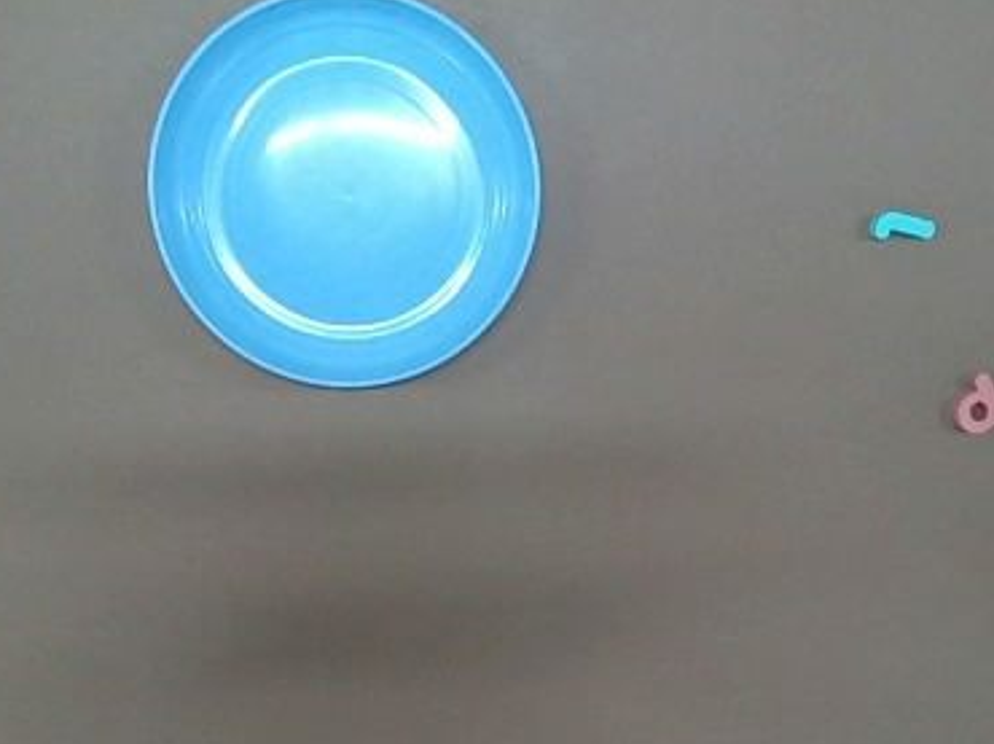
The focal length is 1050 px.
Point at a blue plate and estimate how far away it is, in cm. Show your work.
Location: (345, 162)
Edge pixels: (149, 186), (538, 186)
Size in the image = 538 - 149 = 389 px
Physical size ≈ 19.8 cm
Depth = focal length · physical size / size in the image = 1050 · 19.8 / 389 = 53.4 cm
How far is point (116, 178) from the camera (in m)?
0.54
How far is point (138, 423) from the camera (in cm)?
56.8
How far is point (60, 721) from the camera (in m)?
0.60
